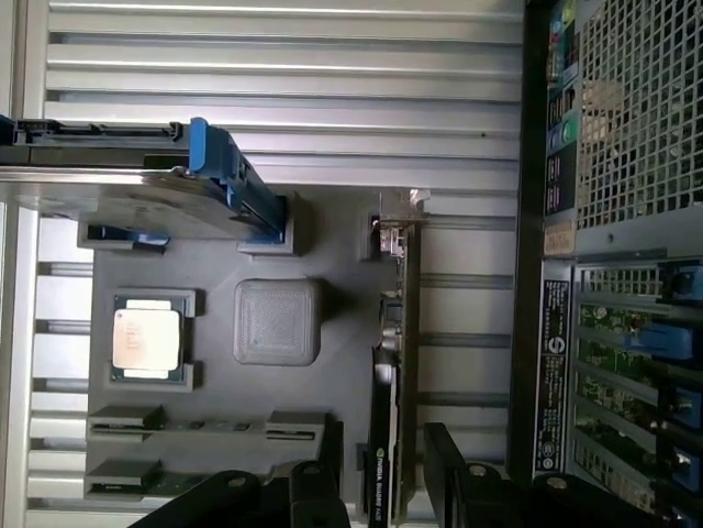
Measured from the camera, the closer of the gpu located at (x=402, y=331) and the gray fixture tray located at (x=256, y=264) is the gpu.
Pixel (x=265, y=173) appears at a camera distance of 29.6 cm.
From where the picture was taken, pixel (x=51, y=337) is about 29.5 cm away.
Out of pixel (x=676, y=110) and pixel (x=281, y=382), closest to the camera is pixel (x=676, y=110).
